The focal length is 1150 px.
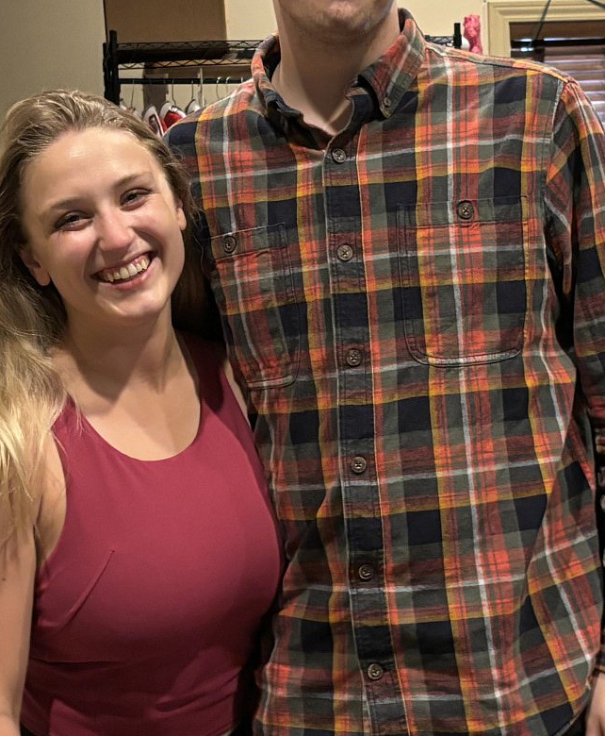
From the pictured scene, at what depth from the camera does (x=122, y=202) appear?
1.29 m

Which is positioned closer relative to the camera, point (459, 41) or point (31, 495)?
point (31, 495)

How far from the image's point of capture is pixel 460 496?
1.24 metres

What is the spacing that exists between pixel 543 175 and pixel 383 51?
226mm

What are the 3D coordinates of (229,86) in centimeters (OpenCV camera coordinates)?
(-32, -125, 504)

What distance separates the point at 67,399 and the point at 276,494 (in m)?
0.26

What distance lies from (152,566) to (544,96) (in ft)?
2.16

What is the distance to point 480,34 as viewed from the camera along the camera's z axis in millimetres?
5403

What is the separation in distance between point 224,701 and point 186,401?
35 centimetres

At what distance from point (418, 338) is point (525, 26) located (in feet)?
15.6

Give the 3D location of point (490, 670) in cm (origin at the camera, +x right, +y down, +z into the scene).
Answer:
(20, 32, 123)

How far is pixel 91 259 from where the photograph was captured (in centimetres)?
125

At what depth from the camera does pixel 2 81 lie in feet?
17.7

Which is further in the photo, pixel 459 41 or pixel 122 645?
pixel 459 41

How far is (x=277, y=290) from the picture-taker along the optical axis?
130cm

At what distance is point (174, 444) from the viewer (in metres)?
1.32

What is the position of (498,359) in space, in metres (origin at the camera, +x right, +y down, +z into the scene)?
(0.21, -0.01, 1.25)

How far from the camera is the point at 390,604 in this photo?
4.07 feet

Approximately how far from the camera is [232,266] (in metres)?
1.33

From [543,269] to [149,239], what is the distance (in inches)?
17.0

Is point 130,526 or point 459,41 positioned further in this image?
point 459,41
